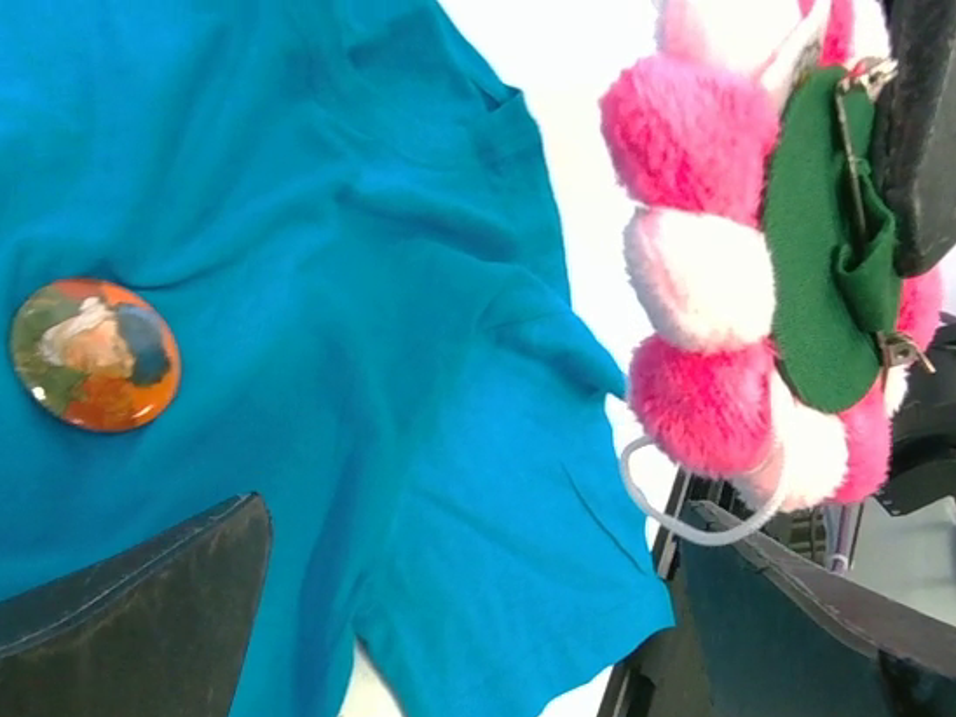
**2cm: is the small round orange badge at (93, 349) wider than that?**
Yes

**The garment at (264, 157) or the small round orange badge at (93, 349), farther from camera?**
garment

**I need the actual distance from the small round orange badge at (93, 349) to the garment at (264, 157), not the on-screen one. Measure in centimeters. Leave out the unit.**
9.5

